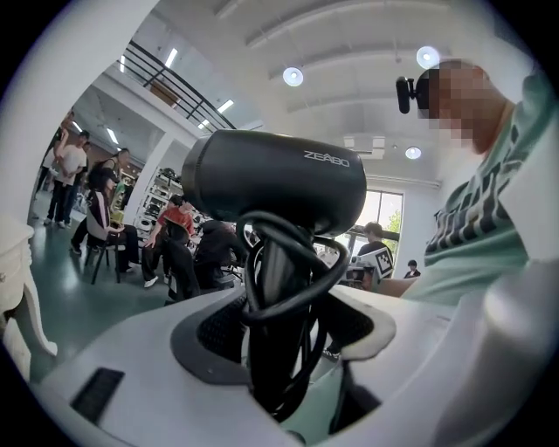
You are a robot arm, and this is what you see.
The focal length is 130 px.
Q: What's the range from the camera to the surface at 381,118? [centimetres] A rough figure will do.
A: 299
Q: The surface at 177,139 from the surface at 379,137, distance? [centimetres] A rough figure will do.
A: 557
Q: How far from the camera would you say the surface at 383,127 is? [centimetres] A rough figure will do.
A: 318
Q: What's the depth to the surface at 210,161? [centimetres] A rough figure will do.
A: 8
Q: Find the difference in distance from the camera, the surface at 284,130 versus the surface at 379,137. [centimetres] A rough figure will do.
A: 159
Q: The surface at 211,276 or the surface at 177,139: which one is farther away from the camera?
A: surface at 177,139
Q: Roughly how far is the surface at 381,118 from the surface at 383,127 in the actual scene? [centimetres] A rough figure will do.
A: 31
